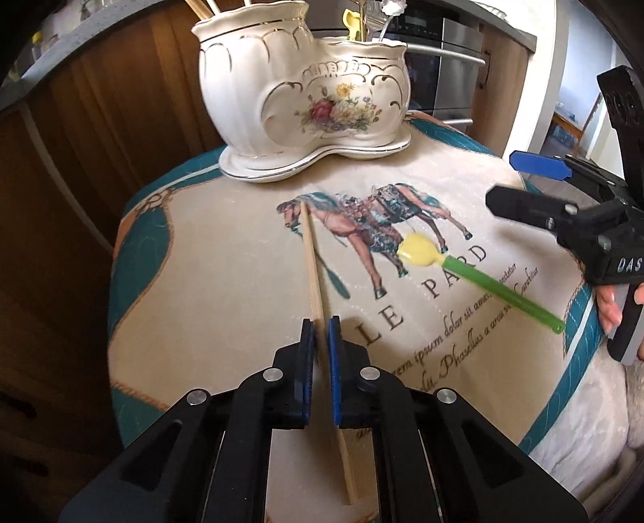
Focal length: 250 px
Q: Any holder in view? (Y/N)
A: Y
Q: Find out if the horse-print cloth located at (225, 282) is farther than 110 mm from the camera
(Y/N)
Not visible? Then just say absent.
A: Y
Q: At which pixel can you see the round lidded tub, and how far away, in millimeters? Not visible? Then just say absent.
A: absent
